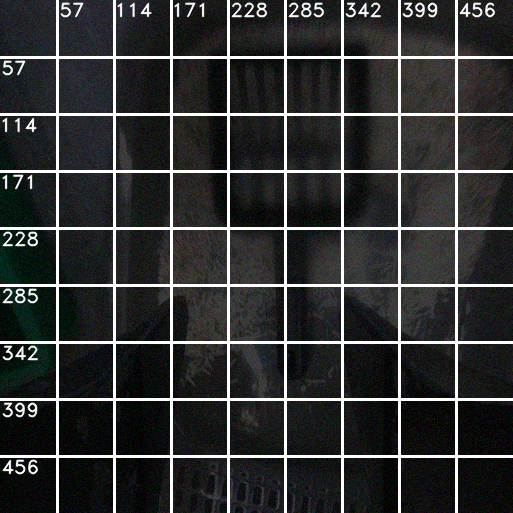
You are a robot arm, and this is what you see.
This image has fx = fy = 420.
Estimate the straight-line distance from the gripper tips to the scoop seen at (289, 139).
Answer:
16.8cm
